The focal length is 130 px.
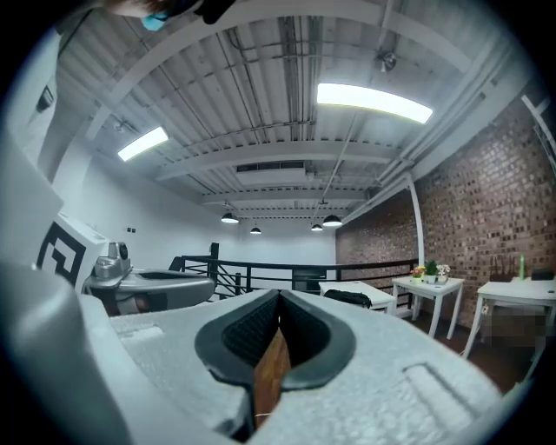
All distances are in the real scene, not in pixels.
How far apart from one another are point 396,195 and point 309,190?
2.295 metres

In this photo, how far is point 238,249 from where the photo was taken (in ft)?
19.324

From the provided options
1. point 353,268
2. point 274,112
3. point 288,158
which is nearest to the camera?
point 274,112

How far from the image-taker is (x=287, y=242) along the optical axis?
19.523ft

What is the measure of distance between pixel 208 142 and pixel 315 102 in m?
1.918

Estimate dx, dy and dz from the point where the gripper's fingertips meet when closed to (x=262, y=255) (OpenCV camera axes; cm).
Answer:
(-73.4, 140.1, 569.4)

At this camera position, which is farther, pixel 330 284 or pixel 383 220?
pixel 383 220

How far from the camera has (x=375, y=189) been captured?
3270 millimetres

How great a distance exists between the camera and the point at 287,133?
1.894 metres

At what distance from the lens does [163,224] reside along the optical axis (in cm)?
279.7

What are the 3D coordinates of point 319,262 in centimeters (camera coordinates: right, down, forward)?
(182.1, 178.2, 570.5)

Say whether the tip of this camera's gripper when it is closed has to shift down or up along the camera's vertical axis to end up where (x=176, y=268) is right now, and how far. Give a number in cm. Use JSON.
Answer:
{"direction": "down", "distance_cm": 79.6}

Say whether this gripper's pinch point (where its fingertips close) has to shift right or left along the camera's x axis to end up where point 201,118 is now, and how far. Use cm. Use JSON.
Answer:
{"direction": "left", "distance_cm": 117.1}

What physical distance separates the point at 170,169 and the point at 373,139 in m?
4.182

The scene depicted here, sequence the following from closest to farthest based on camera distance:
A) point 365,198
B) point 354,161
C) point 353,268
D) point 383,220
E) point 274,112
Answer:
1. point 274,112
2. point 353,268
3. point 354,161
4. point 383,220
5. point 365,198

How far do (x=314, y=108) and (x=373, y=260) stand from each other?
3933mm

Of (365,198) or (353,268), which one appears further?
(365,198)

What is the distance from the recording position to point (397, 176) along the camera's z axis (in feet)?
6.968

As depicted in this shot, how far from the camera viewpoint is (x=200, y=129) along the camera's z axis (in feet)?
5.530

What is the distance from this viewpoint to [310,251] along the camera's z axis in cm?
583.2

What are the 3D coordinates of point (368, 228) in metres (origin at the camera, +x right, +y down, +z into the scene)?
(2.803, 0.164, 3.649)

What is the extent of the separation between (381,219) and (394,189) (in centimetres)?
89.1

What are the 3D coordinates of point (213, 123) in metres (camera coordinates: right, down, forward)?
(-1.024, -1.541, 1.628)

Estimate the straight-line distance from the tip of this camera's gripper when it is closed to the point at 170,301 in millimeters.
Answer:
109

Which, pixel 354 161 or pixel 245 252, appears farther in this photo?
pixel 245 252

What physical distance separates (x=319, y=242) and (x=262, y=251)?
8.618 ft

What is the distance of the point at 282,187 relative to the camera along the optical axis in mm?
3786
